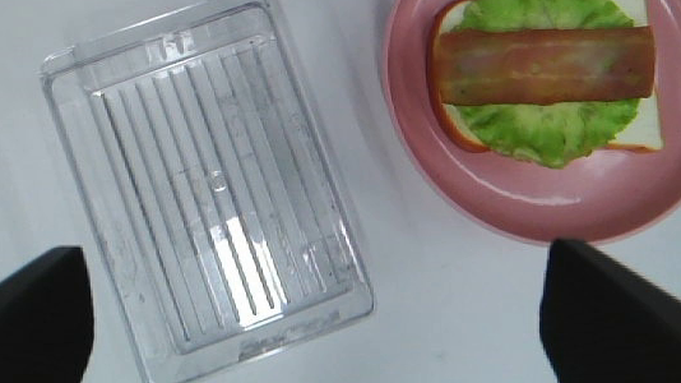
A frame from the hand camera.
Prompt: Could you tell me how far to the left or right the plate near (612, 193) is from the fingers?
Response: 0.18 m to the right.

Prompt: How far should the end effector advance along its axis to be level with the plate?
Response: 0.24 m.

